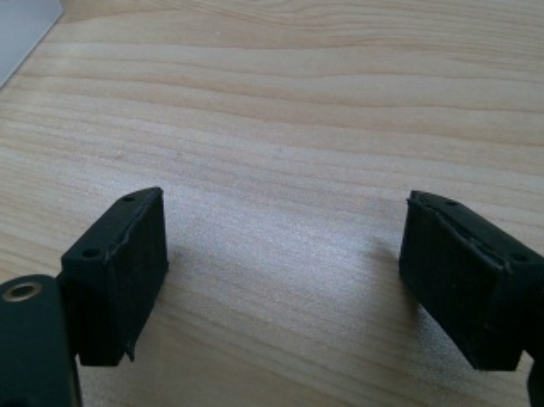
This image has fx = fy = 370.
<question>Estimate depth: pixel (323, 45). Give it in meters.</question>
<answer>0.151</answer>
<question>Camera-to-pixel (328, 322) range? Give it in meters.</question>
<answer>0.100</answer>
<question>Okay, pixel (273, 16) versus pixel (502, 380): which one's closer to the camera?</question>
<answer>pixel (502, 380)</answer>
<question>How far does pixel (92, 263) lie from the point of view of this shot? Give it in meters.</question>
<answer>0.062</answer>
